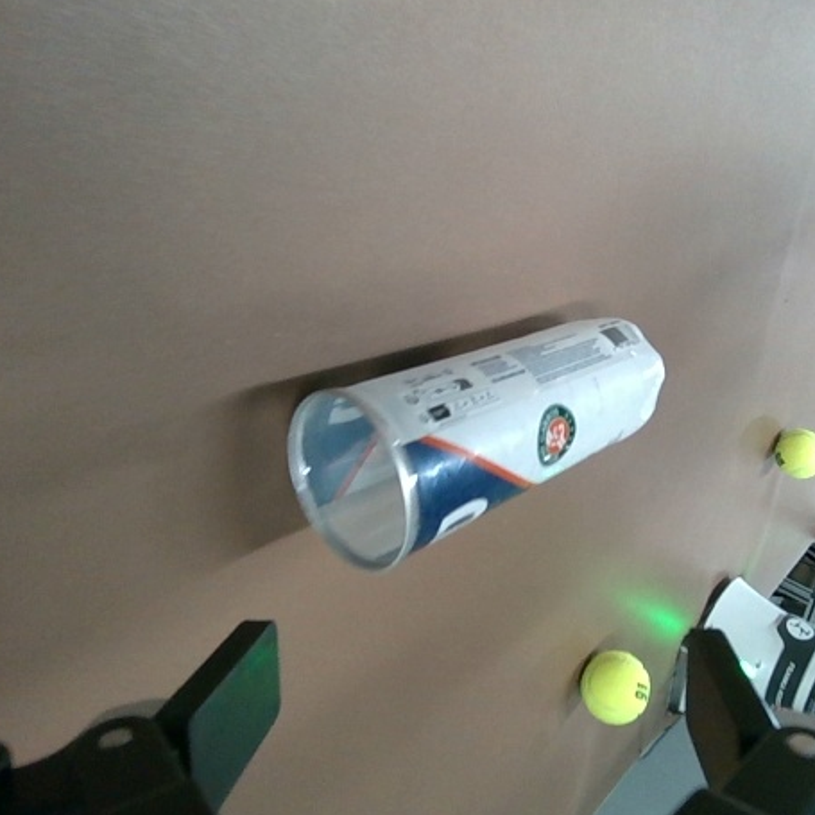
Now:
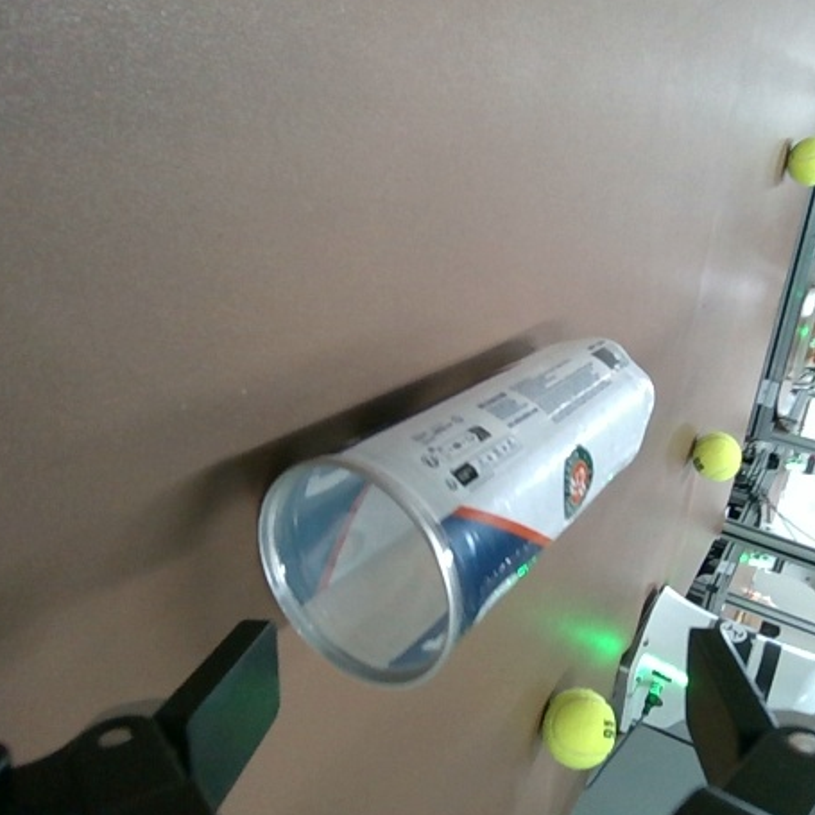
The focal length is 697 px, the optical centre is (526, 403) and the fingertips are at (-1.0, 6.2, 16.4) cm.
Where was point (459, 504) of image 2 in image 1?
[427, 434]
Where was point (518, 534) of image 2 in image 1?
[483, 468]
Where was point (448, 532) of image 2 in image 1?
[411, 454]
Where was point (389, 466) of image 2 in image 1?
[376, 399]
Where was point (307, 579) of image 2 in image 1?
[326, 487]
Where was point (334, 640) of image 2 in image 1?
[337, 535]
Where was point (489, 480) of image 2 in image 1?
[460, 420]
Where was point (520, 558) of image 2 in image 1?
[488, 489]
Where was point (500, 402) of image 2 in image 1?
[492, 362]
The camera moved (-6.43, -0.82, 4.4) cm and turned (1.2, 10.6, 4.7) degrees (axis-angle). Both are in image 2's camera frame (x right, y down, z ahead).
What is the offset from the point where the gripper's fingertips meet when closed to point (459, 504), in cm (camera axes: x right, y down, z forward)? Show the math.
Same point in image 1: (427, 434)
Lens distortion: small
Corrected for the turn = (427, 434) rotated by (-1.2, -10.6, -4.7) degrees = (294, 464)
Parallax in x = 294 − 459 = -165 px
Pixels from centre = 294 − 526 = -232 px
Depth = (focal length × move right − pixels from centre × move ahead) ÷ parallax = (697 × (-6.43) − (-232) × 4.4) ÷ (-165) = (-4481.71 − (-1020.8)) ÷ (-165) = -3460.91 ÷ (-165) = 21.0 cm
Right of the camera = (x − centre x) × depth ÷ focal length = (459 − 526) × 21.0 ÷ 697 = -2.0 cm
Down from the camera = (y − centre y) × depth ÷ focal length = (504 − 403) × 21.0 ÷ 697 = 3.0 cm
From the fingertips = (right, down, depth) − fingertips = (-2.0, 3.0, 21.0) − (-1.0, 6.2, 16.4) = (-1.0, -3.2, 4.6) cm
Between the fingers? no
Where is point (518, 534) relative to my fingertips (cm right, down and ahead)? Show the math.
Same point in image 1: (483, 468)
Lens distortion: small
Corrected for the turn = (483, 468) rotated by (-1.2, -10.6, -4.7) degrees = (357, 494)
Parallax in x = 357 − 518 = -161 px
Pixels from centre = 357 − 526 = -169 px
Depth = (focal length × move right − pixels from centre × move ahead) ÷ parallax = (697 × (-6.43) − (-169) × 4.4) ÷ (-161) = (-4481.71 − (-743.6)) ÷ (-161) = -3738.11 ÷ (-161) = 23.2 cm
Right of the camera = (x − centre x) × depth ÷ focal length = (518 − 526) × 23.2 ÷ 697 = -0.3 cm
Down from the camera = (y − centre y) × depth ÷ focal length = (534 − 403) × 23.2 ÷ 697 = 4.4 cm
From the fingertips = (right, down, depth) − fingertips = (-0.3, 4.4, 23.2) − (-1.0, 6.2, 16.4) = (0.7, -1.8, 6.8) cm
Between the fingers? no
